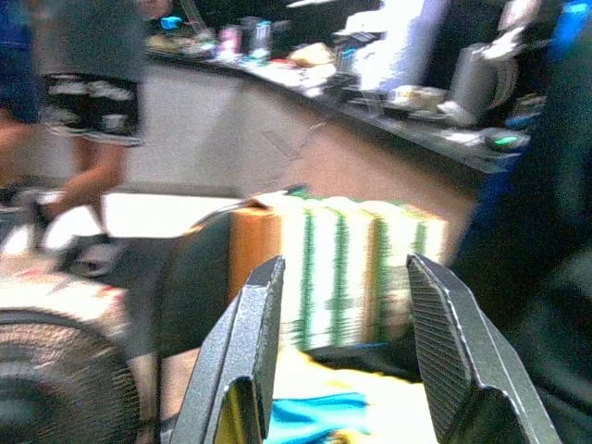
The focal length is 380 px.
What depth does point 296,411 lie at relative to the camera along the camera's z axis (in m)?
0.250

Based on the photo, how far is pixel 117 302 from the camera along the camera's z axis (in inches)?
37.66

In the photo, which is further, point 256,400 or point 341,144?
point 341,144

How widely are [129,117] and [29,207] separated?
0.474m

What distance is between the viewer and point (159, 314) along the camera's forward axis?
1.442ft

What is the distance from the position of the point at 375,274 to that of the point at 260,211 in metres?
0.147

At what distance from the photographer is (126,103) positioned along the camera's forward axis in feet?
3.791

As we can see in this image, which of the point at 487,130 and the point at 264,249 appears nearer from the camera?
the point at 264,249

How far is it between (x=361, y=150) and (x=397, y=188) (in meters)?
0.164

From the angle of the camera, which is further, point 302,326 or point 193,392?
point 302,326

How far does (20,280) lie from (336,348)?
3.137 ft

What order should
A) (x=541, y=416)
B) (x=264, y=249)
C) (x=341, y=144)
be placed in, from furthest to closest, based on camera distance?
(x=341, y=144) > (x=264, y=249) > (x=541, y=416)

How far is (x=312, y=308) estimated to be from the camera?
15.60 inches

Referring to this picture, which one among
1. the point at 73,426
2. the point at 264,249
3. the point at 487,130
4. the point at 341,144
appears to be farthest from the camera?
the point at 341,144

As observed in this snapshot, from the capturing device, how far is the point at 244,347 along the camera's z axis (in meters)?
0.073

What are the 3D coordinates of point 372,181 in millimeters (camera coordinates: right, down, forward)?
(164, -91, 879)

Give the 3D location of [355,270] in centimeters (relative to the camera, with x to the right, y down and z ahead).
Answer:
(6.0, 5.4, 41.6)

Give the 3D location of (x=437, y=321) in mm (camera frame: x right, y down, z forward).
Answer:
(30, 22, 83)

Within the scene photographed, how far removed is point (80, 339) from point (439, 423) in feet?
1.749

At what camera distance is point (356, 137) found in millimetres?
929

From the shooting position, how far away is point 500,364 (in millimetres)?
68

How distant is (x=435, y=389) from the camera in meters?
0.081

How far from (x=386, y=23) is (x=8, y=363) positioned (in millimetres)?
1518
